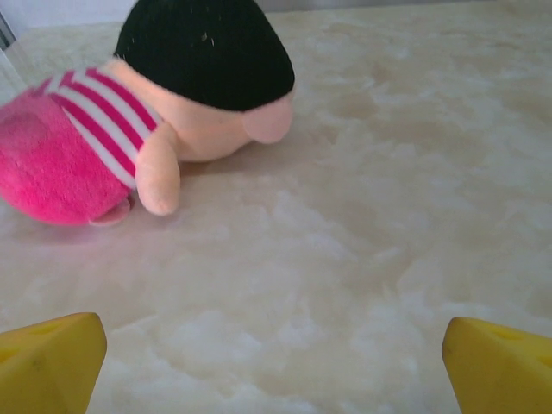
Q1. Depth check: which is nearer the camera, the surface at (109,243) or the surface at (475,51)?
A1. surface at (109,243)

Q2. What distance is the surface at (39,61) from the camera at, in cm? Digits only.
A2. 34.6

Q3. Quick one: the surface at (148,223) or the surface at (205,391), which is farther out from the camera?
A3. surface at (148,223)

